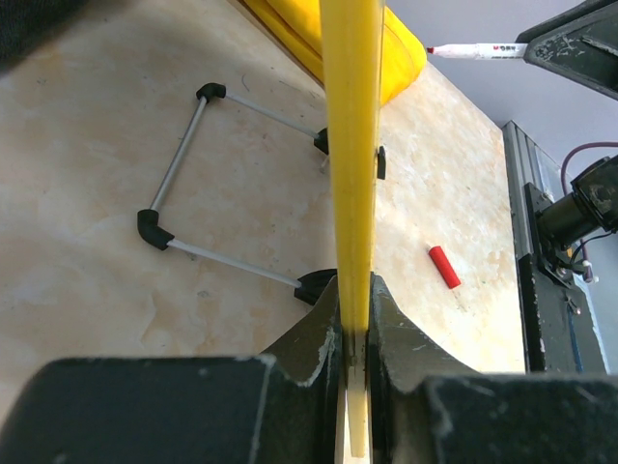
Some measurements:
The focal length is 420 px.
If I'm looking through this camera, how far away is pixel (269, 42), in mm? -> 433
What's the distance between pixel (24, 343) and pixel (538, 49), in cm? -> 31.1
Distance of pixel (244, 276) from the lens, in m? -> 0.264
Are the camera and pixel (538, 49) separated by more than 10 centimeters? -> Yep
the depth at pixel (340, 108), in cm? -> 5.7
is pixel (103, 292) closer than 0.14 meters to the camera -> Nope
